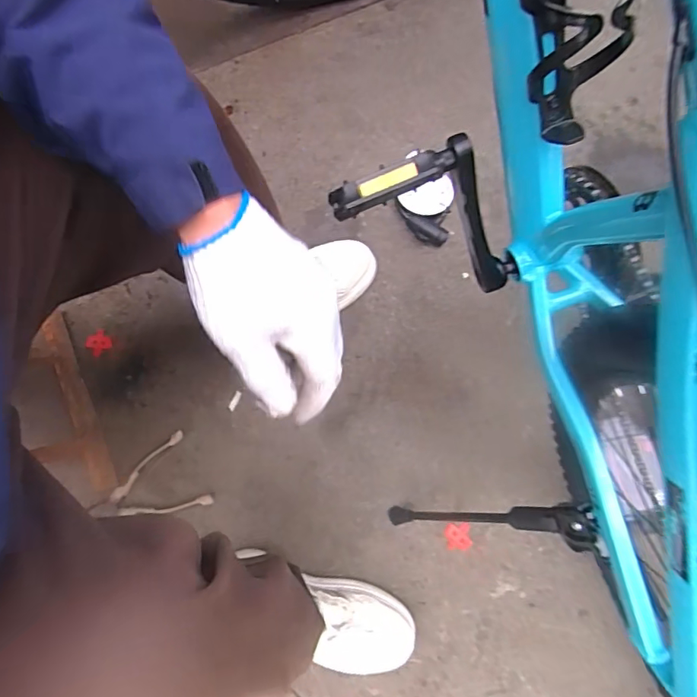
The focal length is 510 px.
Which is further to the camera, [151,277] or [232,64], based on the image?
[232,64]

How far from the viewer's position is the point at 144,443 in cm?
78.2

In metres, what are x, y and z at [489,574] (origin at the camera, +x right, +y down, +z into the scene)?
(0.205, 0.328, 0.765)

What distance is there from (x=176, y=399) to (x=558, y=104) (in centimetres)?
66.0

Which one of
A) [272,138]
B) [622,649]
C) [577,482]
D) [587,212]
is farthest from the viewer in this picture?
[272,138]

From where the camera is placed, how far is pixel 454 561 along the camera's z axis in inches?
30.15

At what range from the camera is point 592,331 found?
0.47m

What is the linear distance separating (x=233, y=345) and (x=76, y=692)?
20.1cm

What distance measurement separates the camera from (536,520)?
1.943 feet

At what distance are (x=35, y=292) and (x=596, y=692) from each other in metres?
0.86

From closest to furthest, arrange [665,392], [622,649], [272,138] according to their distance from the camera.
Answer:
[665,392] < [622,649] < [272,138]

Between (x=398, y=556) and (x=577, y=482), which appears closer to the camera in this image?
(x=577, y=482)

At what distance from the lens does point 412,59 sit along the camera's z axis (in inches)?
37.06

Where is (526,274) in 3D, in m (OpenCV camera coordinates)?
(0.188, -0.079, 0.538)

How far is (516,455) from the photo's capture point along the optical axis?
79.2 centimetres

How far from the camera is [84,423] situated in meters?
0.78

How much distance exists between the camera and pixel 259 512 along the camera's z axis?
0.76 metres

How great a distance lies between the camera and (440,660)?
0.74 meters

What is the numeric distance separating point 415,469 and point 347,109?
64.4cm

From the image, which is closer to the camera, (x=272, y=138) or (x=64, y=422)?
(x=64, y=422)

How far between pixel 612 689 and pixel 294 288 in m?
0.76

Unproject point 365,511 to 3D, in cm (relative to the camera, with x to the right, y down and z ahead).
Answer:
(2.5, 24.3, 77.2)

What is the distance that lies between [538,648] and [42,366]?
33.06 inches
